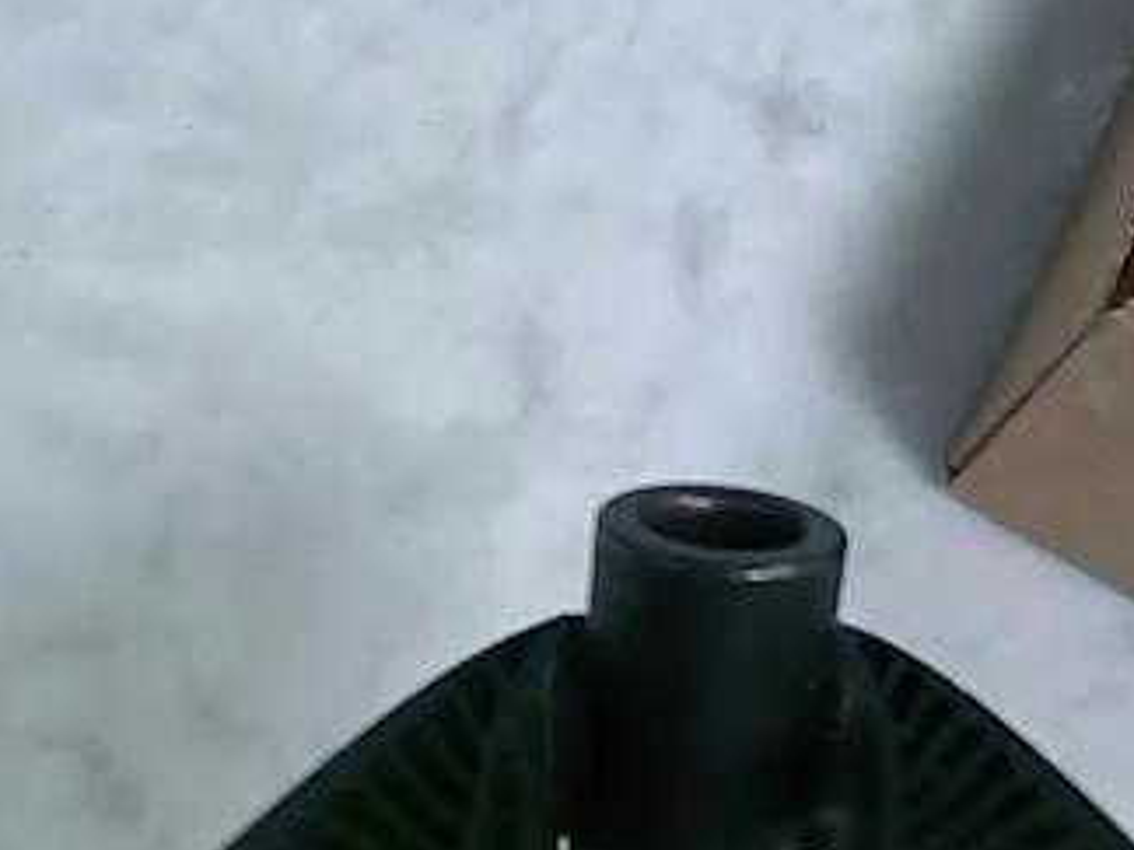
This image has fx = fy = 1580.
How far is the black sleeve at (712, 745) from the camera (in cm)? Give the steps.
Real size ≈ 2.5 cm
Endpoints: (558, 745), (876, 745)
Size in the image = 876 - 558 = 318 px
Depth = focal length * real size / size in the image = 1580 * 2.5 / 318 = 12.4 cm
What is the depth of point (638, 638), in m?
0.121
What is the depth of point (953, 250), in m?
0.246
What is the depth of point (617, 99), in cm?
24.7
